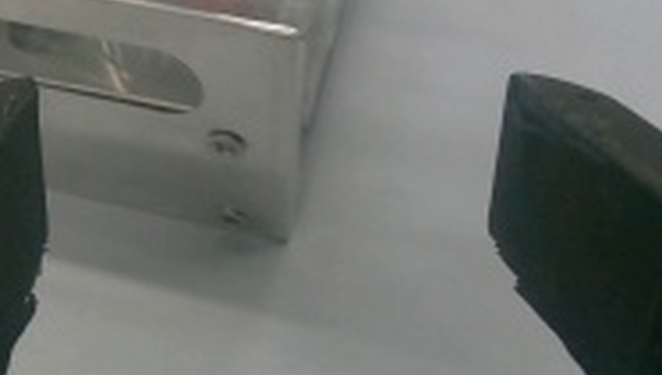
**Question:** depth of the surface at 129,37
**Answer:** about 13.8 centimetres

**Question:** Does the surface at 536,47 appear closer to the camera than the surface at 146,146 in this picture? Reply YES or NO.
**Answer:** NO

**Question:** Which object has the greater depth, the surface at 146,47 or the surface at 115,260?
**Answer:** the surface at 115,260

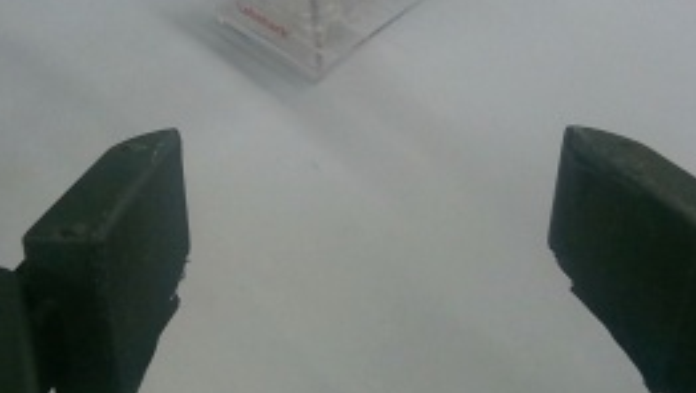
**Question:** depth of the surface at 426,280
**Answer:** about 21.5 centimetres

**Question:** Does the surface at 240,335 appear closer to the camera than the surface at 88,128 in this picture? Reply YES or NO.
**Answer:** YES

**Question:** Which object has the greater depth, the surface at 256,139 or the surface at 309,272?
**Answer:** the surface at 256,139

